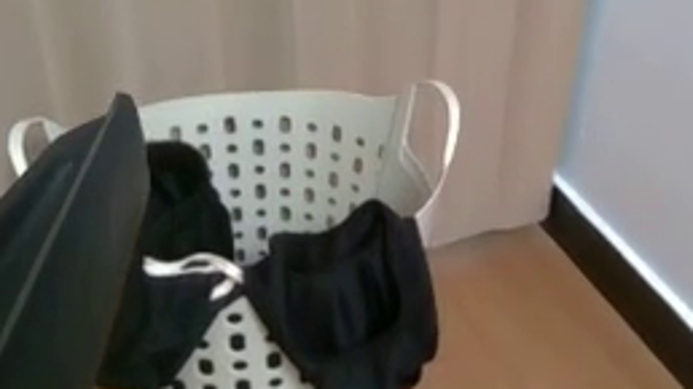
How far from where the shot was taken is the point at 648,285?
1.181m

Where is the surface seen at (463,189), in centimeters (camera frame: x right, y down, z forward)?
(17.3, -0.9, 129.1)

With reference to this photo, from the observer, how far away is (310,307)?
80.8cm

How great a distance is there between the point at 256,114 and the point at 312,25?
0.138 meters

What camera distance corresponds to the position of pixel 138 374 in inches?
29.20

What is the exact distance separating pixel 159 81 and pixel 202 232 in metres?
0.296

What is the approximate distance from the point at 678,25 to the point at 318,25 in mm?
432

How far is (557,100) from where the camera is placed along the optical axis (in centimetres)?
123.9

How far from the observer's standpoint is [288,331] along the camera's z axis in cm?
79.5

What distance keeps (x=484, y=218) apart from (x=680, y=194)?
13.37 inches

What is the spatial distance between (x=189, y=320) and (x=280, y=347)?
0.300 ft

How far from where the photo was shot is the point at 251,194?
1.176 metres

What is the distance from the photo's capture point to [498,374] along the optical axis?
3.813ft

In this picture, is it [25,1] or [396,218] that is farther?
[25,1]

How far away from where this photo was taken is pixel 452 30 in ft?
3.660

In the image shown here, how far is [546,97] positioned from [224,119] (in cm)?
45.5

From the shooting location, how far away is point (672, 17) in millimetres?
1026

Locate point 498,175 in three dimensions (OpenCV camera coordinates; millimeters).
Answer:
(226, -29, 1297)

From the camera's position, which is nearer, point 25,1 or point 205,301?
point 205,301

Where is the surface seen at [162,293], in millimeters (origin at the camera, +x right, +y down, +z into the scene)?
(-154, 83, 751)
